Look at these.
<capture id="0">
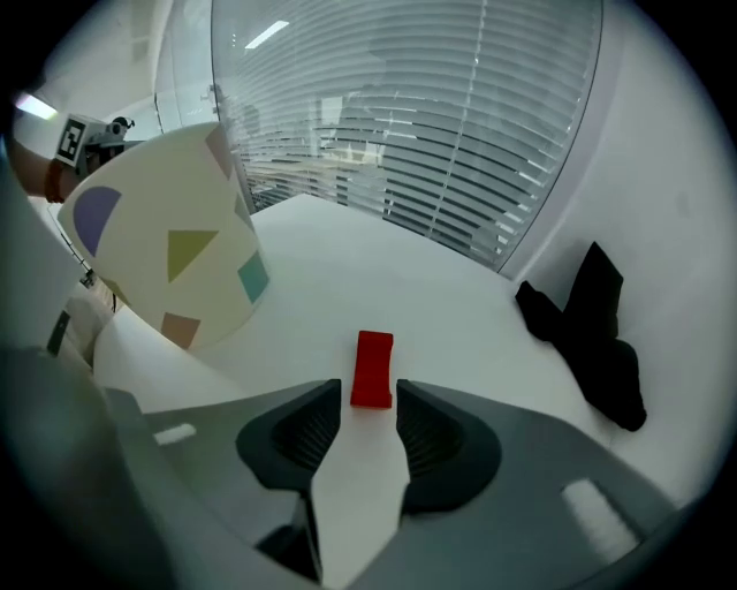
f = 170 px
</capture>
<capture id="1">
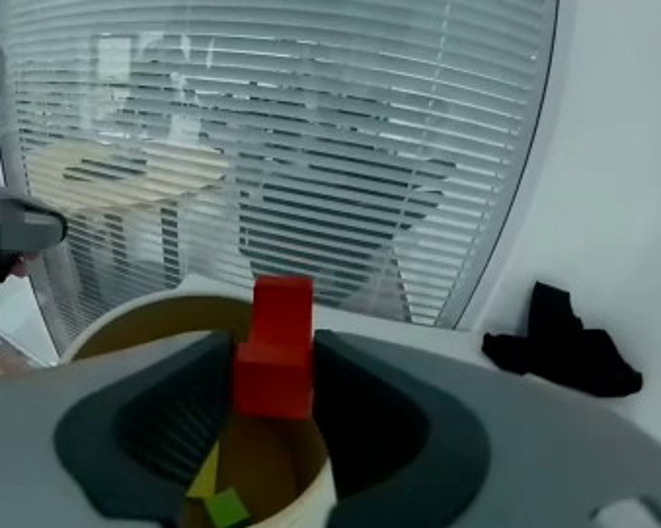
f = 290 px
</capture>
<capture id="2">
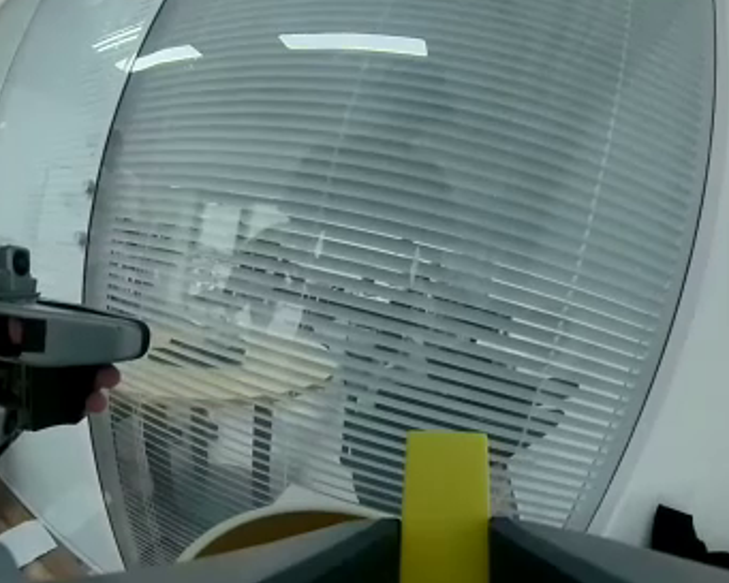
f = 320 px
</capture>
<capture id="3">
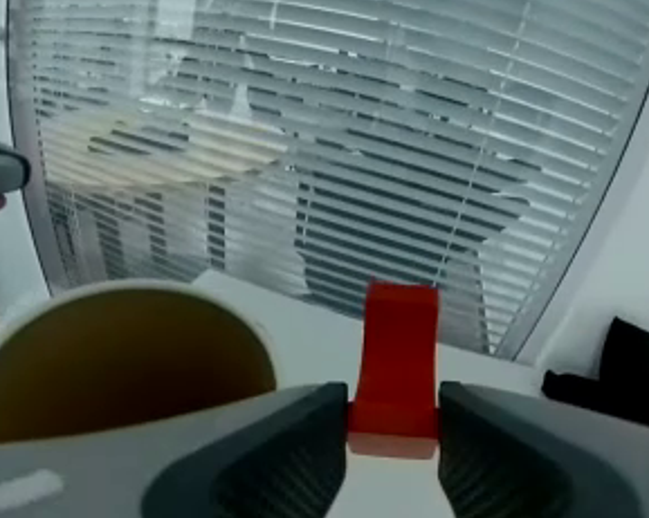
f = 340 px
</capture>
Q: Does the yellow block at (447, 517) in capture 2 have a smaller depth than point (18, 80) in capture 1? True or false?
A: True.
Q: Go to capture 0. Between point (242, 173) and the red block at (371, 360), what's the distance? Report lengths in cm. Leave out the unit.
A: 98
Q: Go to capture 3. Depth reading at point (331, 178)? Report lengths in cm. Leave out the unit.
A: 46
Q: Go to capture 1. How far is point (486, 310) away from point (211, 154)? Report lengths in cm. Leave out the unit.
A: 57
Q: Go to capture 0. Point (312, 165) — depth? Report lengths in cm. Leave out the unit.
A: 40
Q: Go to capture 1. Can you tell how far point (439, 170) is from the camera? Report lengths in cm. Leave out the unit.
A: 45
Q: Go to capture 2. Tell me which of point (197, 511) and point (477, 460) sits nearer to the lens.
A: point (477, 460)
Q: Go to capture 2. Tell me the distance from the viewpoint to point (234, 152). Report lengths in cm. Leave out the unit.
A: 55
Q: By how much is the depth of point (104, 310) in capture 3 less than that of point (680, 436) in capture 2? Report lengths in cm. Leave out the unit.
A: 8
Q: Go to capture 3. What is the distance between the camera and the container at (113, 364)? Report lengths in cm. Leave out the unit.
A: 25
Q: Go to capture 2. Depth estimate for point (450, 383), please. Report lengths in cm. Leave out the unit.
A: 46
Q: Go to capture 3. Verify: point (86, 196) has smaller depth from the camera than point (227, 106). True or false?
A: False.
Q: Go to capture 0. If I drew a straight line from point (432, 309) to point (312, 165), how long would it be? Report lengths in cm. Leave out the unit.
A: 48
